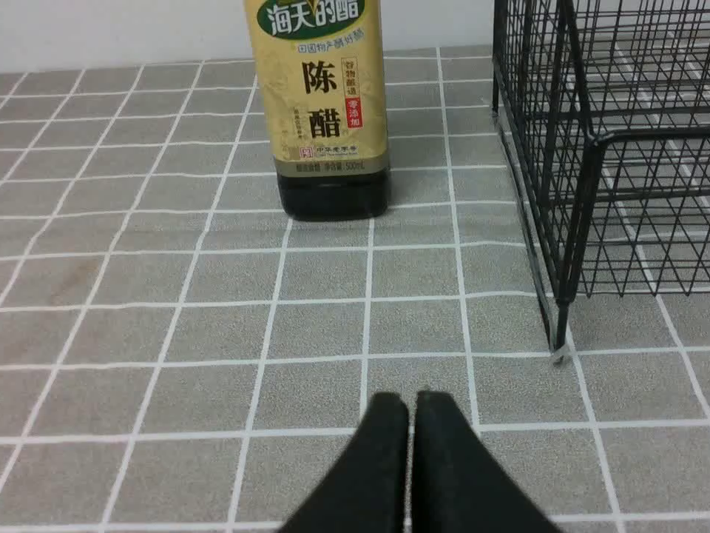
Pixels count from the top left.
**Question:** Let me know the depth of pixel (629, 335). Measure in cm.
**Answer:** 30.9 centimeters

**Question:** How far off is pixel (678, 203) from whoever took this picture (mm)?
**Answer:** 376 millimeters

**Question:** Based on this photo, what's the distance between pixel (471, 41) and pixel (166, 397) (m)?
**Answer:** 0.399 meters

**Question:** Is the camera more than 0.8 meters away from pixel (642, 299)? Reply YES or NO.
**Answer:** NO

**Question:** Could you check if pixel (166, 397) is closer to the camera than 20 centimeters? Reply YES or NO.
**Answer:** NO

